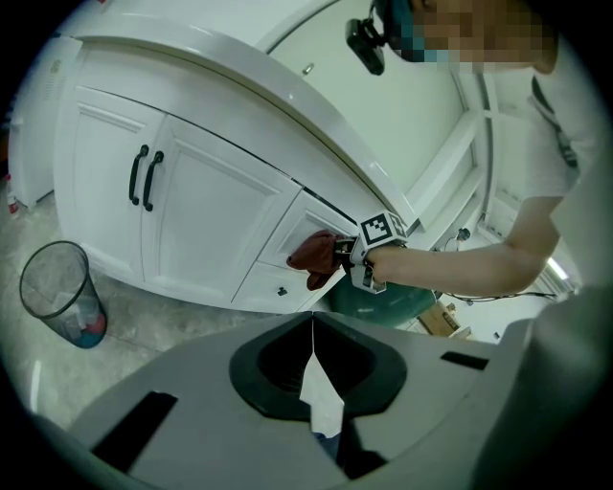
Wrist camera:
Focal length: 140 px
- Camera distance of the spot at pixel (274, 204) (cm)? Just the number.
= 28.5
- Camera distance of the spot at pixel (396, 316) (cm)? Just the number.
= 68.3
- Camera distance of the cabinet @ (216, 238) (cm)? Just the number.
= 28.8
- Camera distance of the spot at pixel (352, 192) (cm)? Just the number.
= 32.5
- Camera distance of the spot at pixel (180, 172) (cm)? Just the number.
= 18.7
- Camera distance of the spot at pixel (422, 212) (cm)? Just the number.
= 142.3
